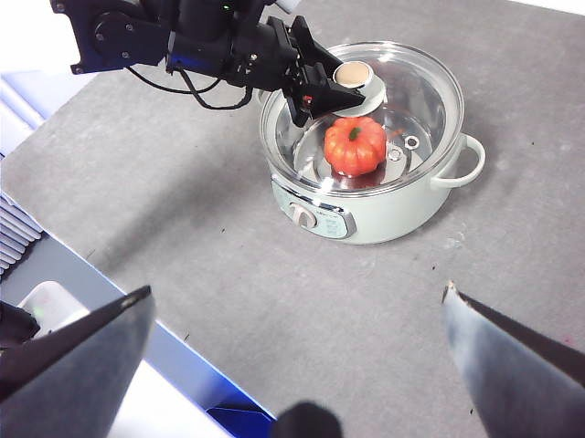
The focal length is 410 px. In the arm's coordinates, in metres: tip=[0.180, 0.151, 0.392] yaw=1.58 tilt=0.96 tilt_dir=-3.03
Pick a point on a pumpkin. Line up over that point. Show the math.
Pumpkin: at (355, 145)
Going straight down, the gripper lands at: (348, 433)
Gap right in the image ≈ 0.032 m
Gap up in the image ≈ 0.299 m
Image right, in the arm's axes = (cos(yaw), sin(yaw)) = (cos(1.58), sin(1.58)) = (-0.009, 1.000)
Image up, in the arm's axes = (-sin(yaw), cos(yaw)) = (-1.000, -0.009)
Move = gap right · image right + gap up · image up = 0.032 · (-0.009, 1.000) + 0.299 · (-1.000, -0.009) = (-0.299, 0.029) m
Goal = tip + move = (0.180, 0.151) + (-0.299, 0.029) = (-0.119, 0.180) m
Distance to move = √((-0.299)² + 0.029²) = 0.300 m
Lined up to begin with (within 0.02 m)? 0.300 ≥ 0.02, so no
